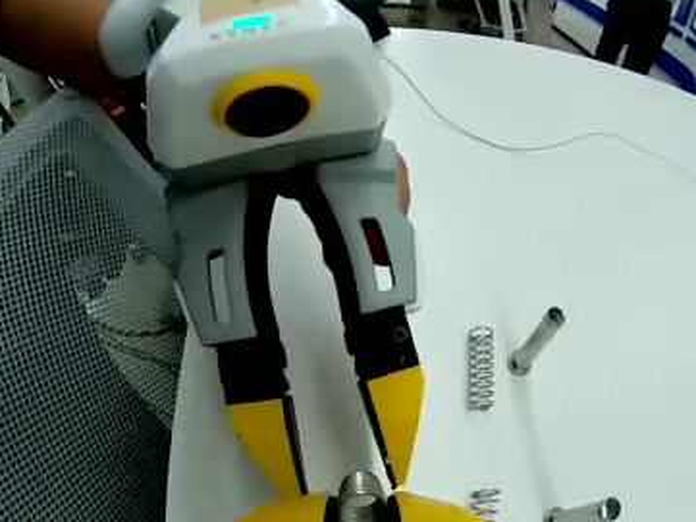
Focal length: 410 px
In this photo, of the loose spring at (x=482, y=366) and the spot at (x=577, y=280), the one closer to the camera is the loose spring at (x=482, y=366).
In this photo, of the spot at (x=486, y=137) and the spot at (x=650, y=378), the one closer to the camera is the spot at (x=650, y=378).
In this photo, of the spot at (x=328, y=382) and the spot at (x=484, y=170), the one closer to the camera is the spot at (x=328, y=382).
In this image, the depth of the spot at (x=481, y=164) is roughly 374 mm.
